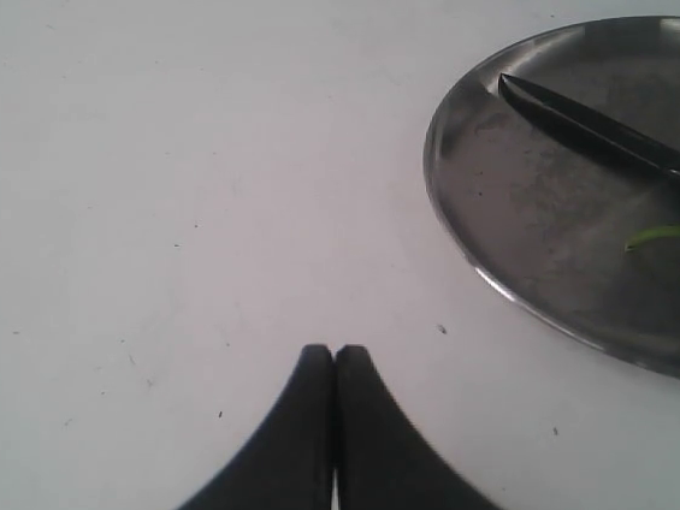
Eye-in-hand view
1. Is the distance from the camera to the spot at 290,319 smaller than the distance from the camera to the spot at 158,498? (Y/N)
N.
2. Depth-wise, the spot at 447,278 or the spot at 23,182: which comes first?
The spot at 447,278, I think.
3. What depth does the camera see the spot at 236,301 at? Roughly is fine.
Its depth is about 281 millimeters.
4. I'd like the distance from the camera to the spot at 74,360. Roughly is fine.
269 millimeters, roughly.
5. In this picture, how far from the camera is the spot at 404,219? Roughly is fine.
Maybe 304 millimeters.
